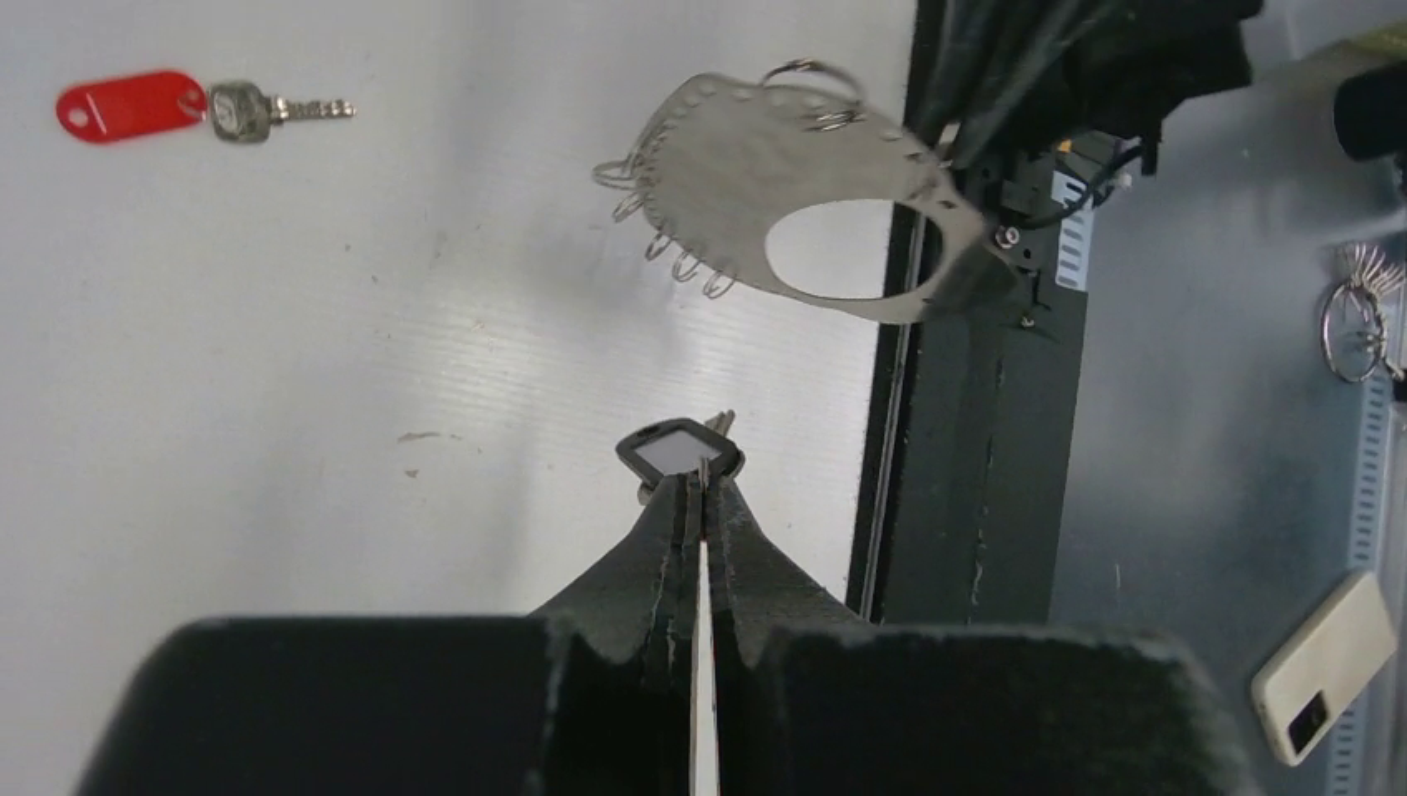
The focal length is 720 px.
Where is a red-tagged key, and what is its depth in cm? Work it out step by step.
Pixel: (120, 108)
Opposite edges: (126, 77), (136, 135)
Span in pixels = √((136 − 126)² + (135 − 77)²) = 59 px
Real span ≈ 2.2 cm
Distance = focal length × real span ÷ span in pixels = 720 × 2.2 ÷ 59 = 26.8 cm
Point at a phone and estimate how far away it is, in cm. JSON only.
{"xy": [1321, 670], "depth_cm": 55.2}
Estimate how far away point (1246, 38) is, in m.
0.339
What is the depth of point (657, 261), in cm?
36.1
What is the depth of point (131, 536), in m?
0.278
